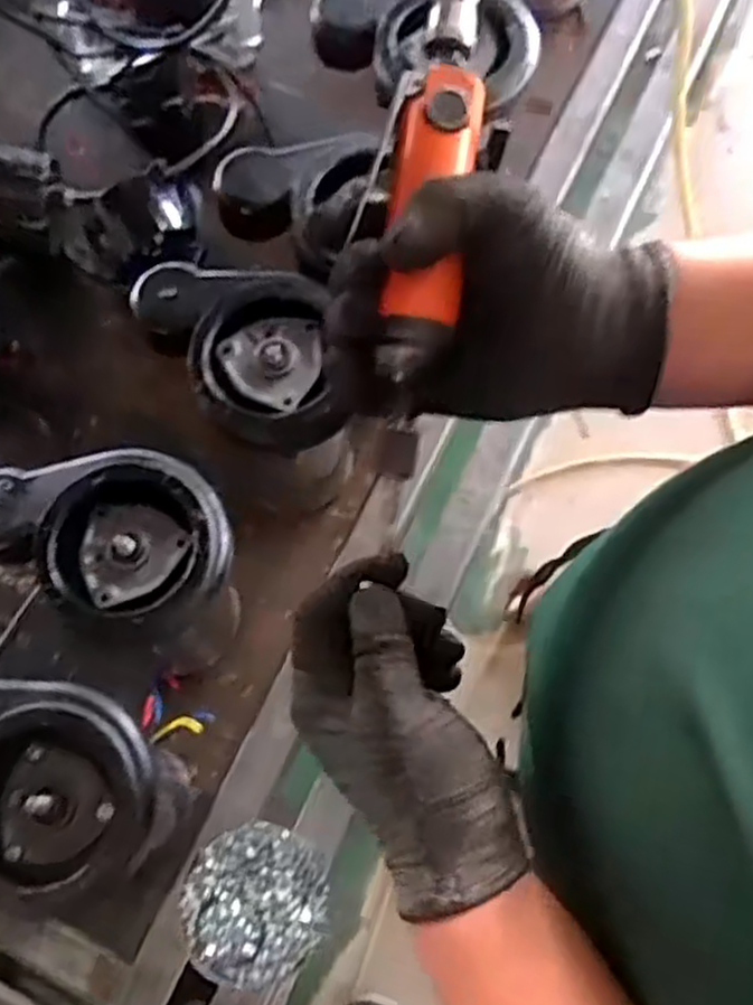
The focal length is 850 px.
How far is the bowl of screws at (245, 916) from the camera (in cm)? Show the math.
Endpoints: (254, 820), (253, 991)
Physical span: about 12.3 cm
Apparent span = sqrt((254 - 253)^2 + (991 - 820)^2) = 171 px
Distance = focal length * physical span / apparent span = 850 * 12.3 / 171 = 61.1 cm
